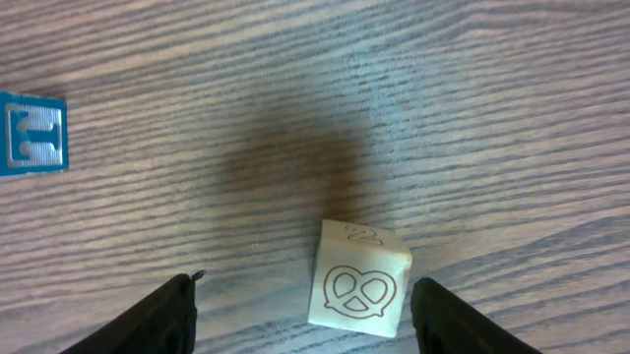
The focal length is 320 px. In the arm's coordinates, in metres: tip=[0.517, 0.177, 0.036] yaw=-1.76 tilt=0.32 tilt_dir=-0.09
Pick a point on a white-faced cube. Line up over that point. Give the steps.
White-faced cube: at (364, 255)
Spot straight below the gripper: (312, 280)
Offset right in the picture ~ 0.017 m
Offset up in the picture ~ 0.009 m
Picture right, in the arm's axes = (cos(yaw), sin(yaw)) = (cos(-1.76), sin(-1.76)) = (-0.188, -0.982)
Picture up, in the arm's axes = (-sin(yaw), cos(yaw)) = (0.982, -0.188)
Move = offset right * picture right + offset up * picture up = 0.017 * (-0.188, -0.982) + 0.009 * (0.982, -0.188) = (0.006, -0.018) m
Goal = tip + move = (0.517, 0.177) + (0.006, -0.018) = (0.523, 0.159) m
Distance to move = sqrt(0.006**2 + (-0.018)**2) = 0.019 m
Lined up before moving (within 0.02 m)? 0.019 < 0.02, so yes
